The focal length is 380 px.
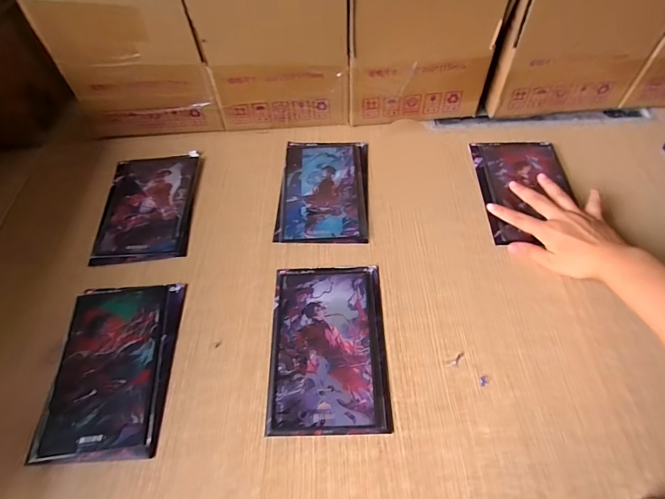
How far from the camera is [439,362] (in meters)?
0.405

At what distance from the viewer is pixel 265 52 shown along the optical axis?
1.709 ft

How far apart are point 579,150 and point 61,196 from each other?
78.8cm

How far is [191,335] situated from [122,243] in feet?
0.561

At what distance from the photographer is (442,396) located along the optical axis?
0.387m

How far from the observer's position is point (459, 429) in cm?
36.9

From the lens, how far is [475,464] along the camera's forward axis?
0.353m

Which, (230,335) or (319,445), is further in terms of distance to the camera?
(230,335)

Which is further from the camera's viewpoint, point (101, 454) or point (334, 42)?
point (334, 42)

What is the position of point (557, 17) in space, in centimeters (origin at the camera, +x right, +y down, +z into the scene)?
(28.5, -29.4, 48.4)

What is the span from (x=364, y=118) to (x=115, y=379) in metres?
0.492

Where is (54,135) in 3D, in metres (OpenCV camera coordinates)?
(-0.465, -0.190, 0.638)

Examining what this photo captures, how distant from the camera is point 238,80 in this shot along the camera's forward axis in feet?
1.797

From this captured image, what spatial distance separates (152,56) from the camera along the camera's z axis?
1.702 ft

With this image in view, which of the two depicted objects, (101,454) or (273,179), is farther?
(273,179)

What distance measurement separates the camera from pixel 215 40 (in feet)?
1.635

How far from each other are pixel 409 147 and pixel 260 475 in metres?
0.476

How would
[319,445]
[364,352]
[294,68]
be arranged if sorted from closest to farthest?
[319,445], [364,352], [294,68]

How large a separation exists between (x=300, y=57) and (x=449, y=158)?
0.259 metres

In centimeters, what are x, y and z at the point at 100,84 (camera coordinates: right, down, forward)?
(-33.0, -23.4, 54.2)

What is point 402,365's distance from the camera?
405 millimetres

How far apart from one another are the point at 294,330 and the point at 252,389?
0.246ft

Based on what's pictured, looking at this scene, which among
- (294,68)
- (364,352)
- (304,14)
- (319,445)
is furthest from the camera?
(294,68)
